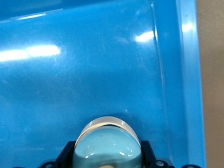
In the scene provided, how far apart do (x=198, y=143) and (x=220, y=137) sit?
5.1 cm

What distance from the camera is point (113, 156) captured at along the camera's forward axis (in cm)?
11.6

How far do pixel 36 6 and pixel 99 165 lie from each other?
14.1 cm

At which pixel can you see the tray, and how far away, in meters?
(191, 72), 0.121 meters

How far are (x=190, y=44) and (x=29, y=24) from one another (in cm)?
14.2

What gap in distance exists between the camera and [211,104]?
155 mm

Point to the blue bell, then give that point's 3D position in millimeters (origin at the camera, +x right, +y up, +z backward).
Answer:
(107,155), at (-3, -52, -116)

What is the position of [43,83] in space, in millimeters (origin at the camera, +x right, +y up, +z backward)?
(-67, 1, -161)

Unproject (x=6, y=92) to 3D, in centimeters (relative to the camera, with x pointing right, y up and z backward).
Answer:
(-10.6, -0.9, -16.6)

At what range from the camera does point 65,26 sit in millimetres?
151

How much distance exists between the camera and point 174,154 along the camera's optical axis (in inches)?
6.00

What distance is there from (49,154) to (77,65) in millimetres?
101

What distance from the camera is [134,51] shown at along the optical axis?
0.149 meters

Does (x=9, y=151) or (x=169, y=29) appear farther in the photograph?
(x=9, y=151)

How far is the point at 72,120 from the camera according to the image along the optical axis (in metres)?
0.165

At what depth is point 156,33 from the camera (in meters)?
0.144

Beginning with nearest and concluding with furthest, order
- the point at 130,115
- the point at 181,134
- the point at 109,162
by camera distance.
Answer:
the point at 109,162 < the point at 181,134 < the point at 130,115

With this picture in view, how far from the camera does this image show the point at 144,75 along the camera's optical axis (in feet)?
0.497

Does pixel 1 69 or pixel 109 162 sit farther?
pixel 1 69
